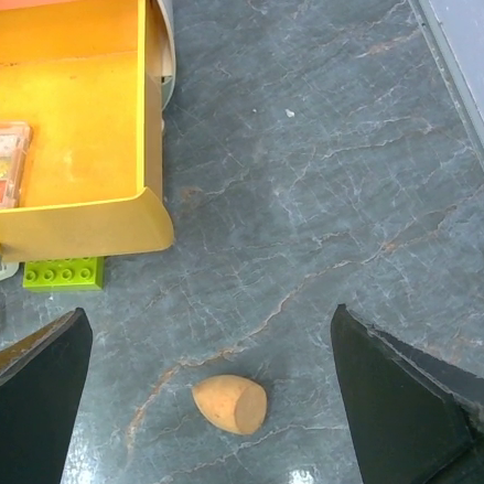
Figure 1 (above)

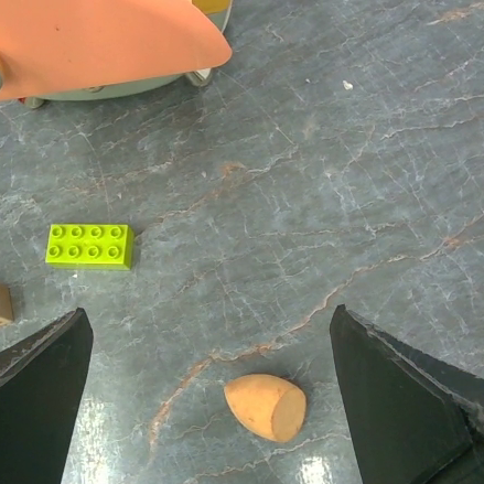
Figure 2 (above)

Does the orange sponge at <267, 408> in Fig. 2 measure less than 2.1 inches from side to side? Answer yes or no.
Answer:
yes
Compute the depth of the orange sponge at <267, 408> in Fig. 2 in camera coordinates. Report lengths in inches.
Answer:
Estimated at 11.8 inches.
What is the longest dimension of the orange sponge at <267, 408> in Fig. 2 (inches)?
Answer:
Roughly 2.2 inches at its longest.
